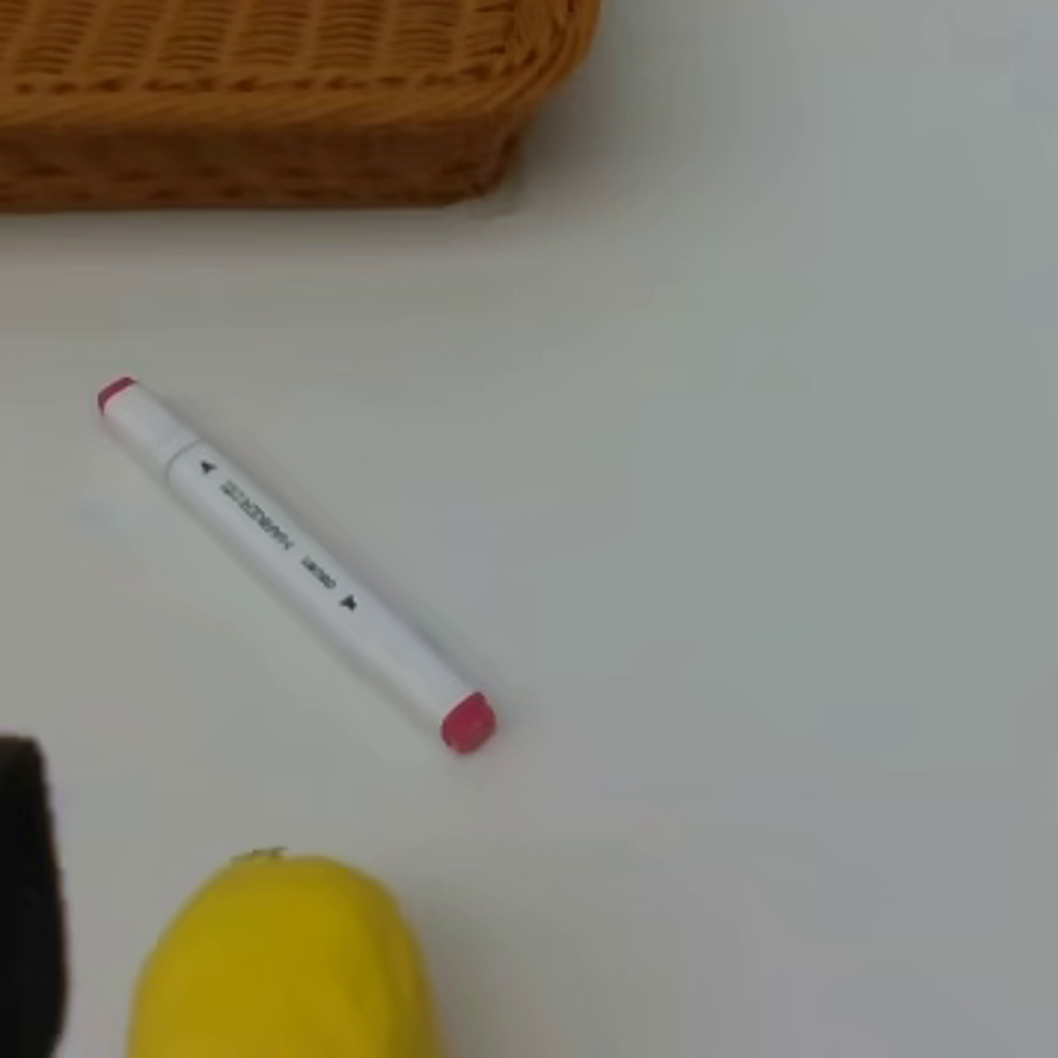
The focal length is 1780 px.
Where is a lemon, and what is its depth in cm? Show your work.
Pixel: (283, 964)
Opposite edges: (150, 955), (420, 955)
Size in pixels = 420 - 150 = 270 px
True size ≈ 5.2 cm
Distance from the camera = focal length · true size / size in pixels = 1780 · 5.2 / 270 = 34.3 cm
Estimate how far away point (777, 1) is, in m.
0.598
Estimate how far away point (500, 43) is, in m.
0.587
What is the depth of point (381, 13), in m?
0.600
